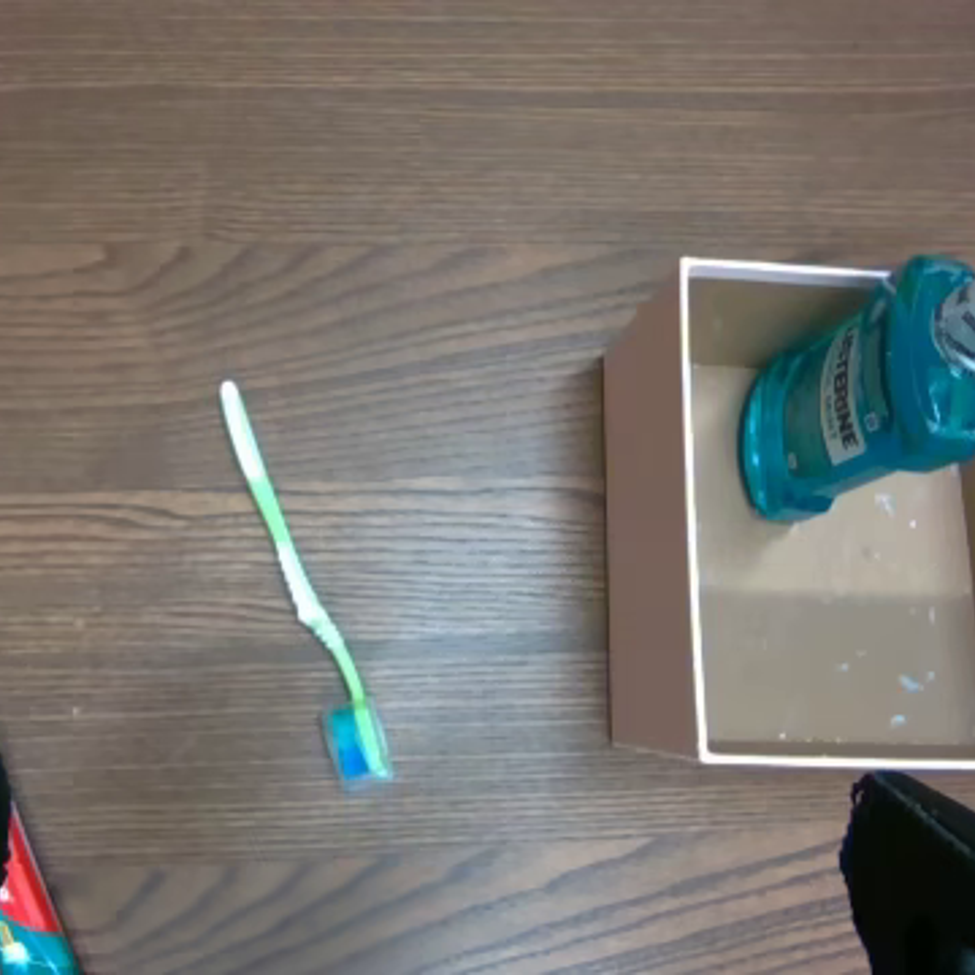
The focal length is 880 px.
<question>Seen from the camera, does reaching the Listerine bottle seen at column 868, row 404 from its right put the hand between the toothpaste tube and the Listerine bottle seen at column 868, row 404?</question>
<answer>no</answer>
<question>If the toothpaste tube were shoved straight toward the Listerine bottle seen at column 868, row 404, which way would it slide in the camera's view, left or right?</question>
<answer>right</answer>
